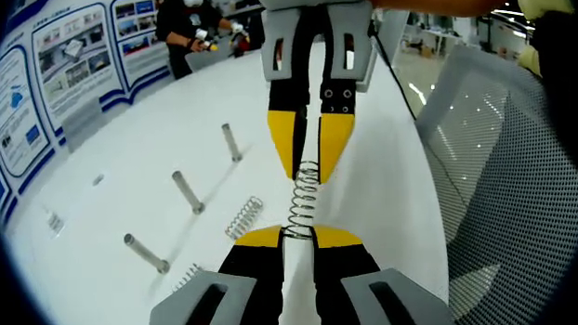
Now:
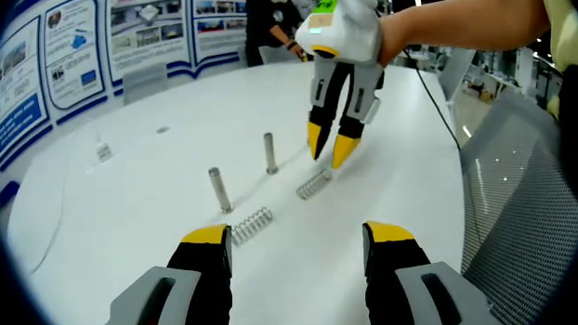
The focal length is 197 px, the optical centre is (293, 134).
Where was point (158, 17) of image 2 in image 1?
[83, 50]
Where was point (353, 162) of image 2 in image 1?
hidden
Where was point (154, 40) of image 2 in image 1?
[84, 75]
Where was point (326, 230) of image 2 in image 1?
hidden
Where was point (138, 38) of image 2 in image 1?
[69, 78]
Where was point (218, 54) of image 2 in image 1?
[148, 72]
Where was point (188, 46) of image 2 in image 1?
[117, 73]
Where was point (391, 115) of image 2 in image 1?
hidden
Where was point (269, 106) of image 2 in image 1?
[193, 122]
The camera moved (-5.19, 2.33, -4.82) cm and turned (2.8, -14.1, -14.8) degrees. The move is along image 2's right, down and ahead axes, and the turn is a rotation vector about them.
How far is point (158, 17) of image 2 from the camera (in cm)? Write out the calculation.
Match in image 1: (83, 50)
Lens distortion: too large to triangulate
Depth: about 142.4 cm
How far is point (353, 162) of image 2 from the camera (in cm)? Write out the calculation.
Match in image 1: hidden, so can't triangulate
Depth: about 28.8 cm
